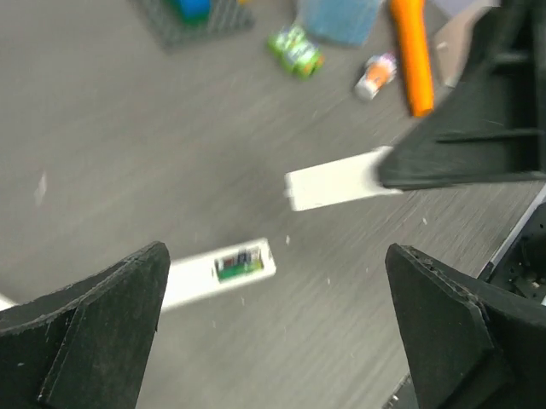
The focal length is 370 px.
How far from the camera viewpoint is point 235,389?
0.332 m

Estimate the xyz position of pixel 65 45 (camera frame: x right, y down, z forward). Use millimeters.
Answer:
(-223, -172, 405)

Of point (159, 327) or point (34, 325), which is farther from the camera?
point (159, 327)

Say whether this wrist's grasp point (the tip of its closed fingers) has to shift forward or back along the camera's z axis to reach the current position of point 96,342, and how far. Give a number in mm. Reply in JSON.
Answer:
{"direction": "back", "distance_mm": 59}

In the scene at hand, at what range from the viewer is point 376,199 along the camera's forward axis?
1.473 ft

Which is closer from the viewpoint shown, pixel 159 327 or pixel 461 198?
pixel 159 327

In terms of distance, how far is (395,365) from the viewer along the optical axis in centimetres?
38.1

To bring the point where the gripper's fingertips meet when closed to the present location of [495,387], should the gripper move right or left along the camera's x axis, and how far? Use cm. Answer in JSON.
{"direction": "right", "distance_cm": 4.2}

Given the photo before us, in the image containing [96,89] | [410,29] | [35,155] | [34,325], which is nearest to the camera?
[34,325]

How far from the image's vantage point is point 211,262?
0.345 meters

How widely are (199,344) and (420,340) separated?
0.264 m

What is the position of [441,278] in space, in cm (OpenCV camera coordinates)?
(4.7, 2.1, 10.1)

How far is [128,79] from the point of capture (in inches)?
16.21

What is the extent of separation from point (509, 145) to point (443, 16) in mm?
570

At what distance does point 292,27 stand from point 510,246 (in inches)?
16.77

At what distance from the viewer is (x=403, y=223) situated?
448 mm

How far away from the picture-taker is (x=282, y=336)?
359mm

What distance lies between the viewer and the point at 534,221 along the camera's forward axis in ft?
1.638

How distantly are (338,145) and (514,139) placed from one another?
287mm

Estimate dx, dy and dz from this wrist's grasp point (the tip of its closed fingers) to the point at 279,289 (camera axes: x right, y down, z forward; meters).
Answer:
(0.003, 0.068, 0.226)

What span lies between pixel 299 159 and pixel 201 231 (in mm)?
145

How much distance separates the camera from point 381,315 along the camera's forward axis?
1.301 ft

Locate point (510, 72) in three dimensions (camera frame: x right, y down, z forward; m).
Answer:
(0.122, -0.068, 0.181)

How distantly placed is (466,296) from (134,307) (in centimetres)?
9.3

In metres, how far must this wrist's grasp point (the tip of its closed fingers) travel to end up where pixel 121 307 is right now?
0.065

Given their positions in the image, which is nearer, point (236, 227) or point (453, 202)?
point (236, 227)

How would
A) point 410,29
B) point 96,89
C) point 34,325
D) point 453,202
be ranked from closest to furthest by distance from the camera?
point 34,325
point 96,89
point 453,202
point 410,29
